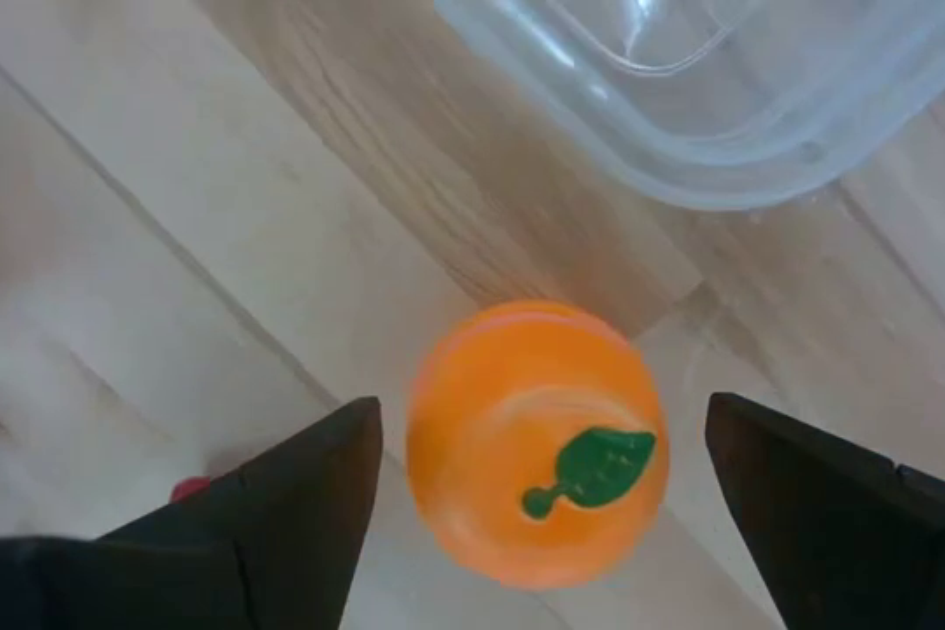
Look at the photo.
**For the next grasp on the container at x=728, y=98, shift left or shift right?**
right

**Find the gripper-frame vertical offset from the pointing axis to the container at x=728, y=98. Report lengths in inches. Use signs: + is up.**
2.3

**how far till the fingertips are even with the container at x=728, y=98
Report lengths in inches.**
1.4

